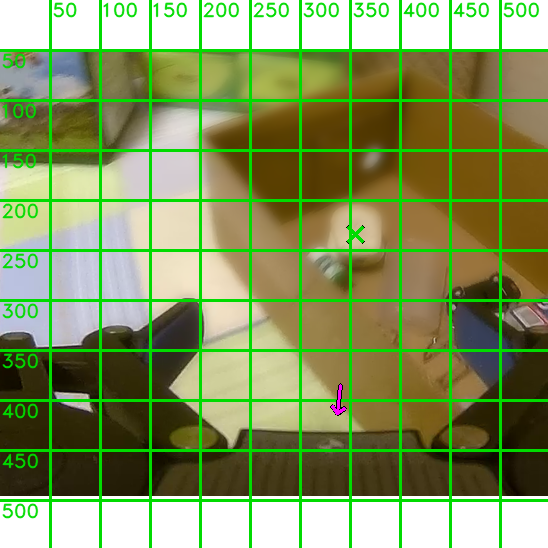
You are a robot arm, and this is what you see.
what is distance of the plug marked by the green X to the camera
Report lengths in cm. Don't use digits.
Thirty-eight centimetres.
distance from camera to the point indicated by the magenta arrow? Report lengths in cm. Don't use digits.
Thirty-two centimetres.
